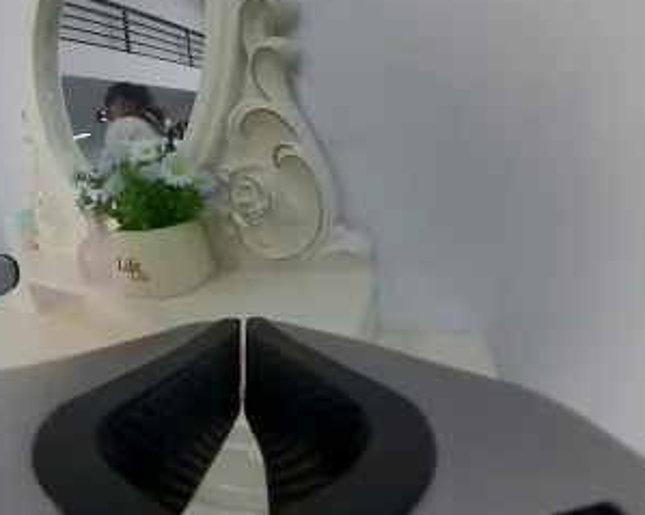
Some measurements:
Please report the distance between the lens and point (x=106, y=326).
442 mm.

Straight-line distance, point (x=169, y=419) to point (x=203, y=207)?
305 mm.

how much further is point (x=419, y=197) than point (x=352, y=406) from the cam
270 mm.

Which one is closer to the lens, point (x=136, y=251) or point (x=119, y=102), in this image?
Point (x=136, y=251).

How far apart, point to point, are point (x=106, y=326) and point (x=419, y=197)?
472 mm.

